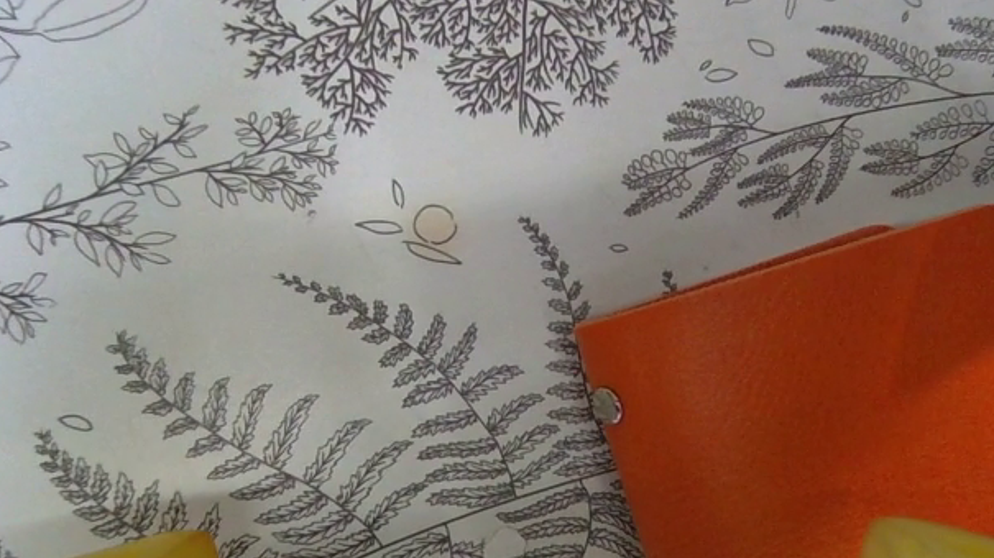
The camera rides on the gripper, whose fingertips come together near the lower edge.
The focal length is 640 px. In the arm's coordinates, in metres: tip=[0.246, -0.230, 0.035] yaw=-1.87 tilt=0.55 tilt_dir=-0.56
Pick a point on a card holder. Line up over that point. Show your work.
Card holder: pixel (817, 420)
Going straight down, the gripper lands at: (520, 525)
Gap right in the picture: about 0.041 m
Gap up in the picture: about 0.019 m
Picture right, in the arm's axes = (cos(yaw), sin(yaw)) = (cos(-1.87), sin(-1.87)) = (-0.295, -0.956)
Picture up, in the arm's axes = (-sin(yaw), cos(yaw)) = (0.956, -0.295)
Move = gap right * picture right + gap up * picture up = 0.041 * (-0.295, -0.956) + 0.019 * (0.956, -0.295) = (0.006, -0.045) m
Target = tip + move = (0.246, -0.230) + (0.006, -0.045) = (0.252, -0.275) m
Distance to move = sqrt(0.006^2 + (-0.045)^2) = 0.045 m
Lined up before the move (within 0.02 m)? 0.045 >= 0.02, so no
